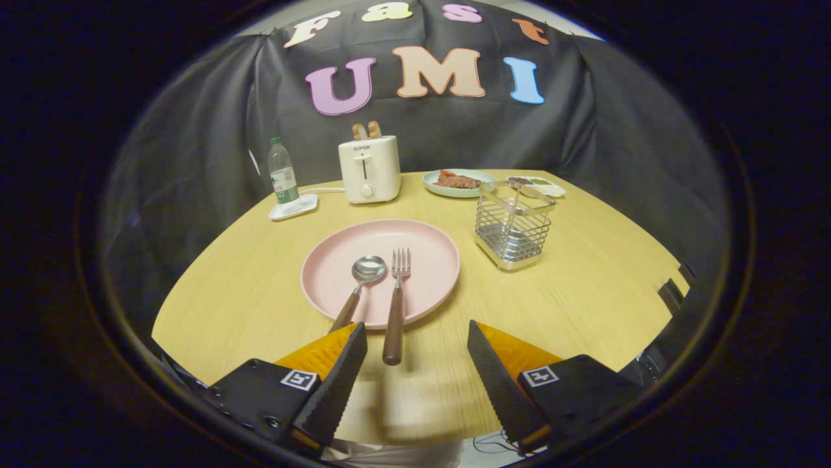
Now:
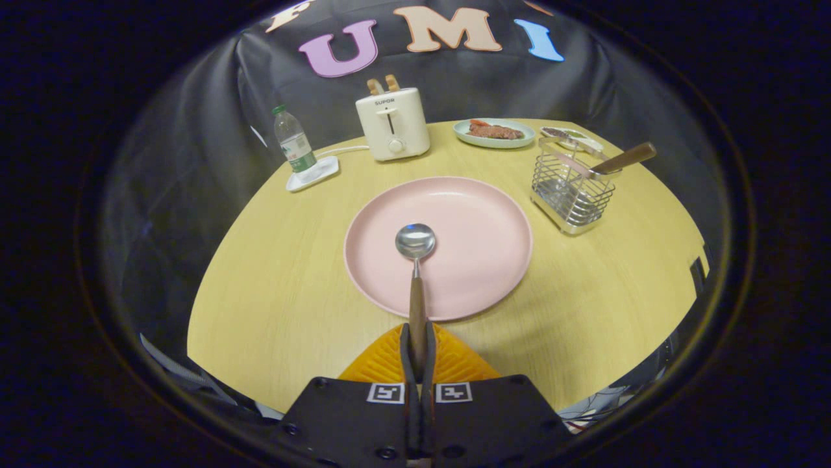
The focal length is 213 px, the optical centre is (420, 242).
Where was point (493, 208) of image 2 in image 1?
[435, 247]
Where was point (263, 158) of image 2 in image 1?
[254, 184]
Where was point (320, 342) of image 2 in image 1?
[270, 341]
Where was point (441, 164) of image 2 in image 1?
[404, 210]
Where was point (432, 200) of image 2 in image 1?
[386, 238]
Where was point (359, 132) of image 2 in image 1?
[339, 174]
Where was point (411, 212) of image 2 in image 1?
[367, 246]
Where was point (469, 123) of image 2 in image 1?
[438, 174]
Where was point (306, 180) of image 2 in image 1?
[287, 212]
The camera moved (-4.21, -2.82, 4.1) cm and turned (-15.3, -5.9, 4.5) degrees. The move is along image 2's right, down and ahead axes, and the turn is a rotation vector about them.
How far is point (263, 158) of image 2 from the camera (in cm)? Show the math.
In image 1: (254, 184)
Lens distortion: too large to triangulate
Depth ~ 69.6 cm
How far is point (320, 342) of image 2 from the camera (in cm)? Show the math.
In image 1: (270, 341)
Lens distortion: too large to triangulate
Depth ~ 18.3 cm
